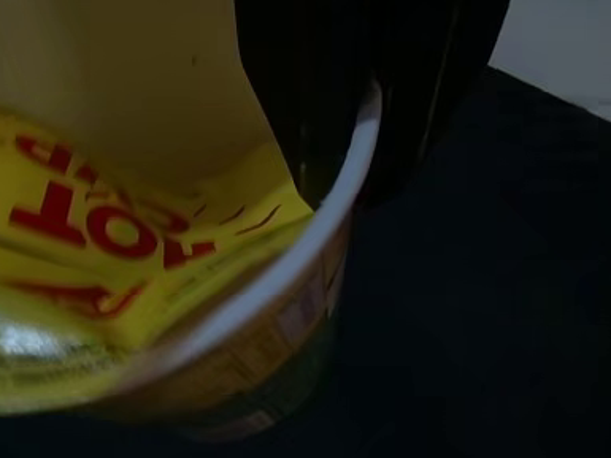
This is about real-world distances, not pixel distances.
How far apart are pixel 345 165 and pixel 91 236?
0.051 m

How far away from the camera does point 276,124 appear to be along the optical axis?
0.078m

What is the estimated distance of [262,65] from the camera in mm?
73

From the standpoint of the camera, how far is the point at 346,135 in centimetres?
7.6

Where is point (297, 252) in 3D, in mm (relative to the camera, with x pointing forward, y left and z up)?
(65, 1, -2)

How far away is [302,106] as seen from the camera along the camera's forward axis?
0.074 meters

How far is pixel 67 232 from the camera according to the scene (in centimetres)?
9.8

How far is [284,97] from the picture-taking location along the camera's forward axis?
74mm

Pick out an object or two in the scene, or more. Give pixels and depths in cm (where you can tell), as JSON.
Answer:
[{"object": "yellow-lidded paper cup", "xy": [56, 236]}, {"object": "noodle cup", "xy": [72, 206], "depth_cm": 10.3}]

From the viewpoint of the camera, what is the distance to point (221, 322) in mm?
64

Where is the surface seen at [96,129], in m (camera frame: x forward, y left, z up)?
(0.124, 0.040, 0.019)

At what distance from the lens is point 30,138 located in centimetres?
10.8
